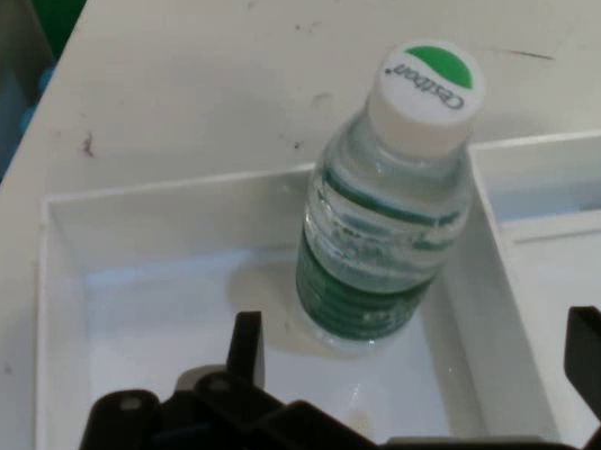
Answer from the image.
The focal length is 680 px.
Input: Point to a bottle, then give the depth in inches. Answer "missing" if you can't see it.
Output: (382, 248), 9.5 inches
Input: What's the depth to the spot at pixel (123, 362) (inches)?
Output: Depth: 13.4 inches.
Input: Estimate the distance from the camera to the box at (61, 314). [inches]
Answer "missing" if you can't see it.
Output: 11.5 inches, roughly.
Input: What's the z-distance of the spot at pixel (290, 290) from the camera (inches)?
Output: It's about 14.3 inches away.
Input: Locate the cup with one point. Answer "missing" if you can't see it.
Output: missing
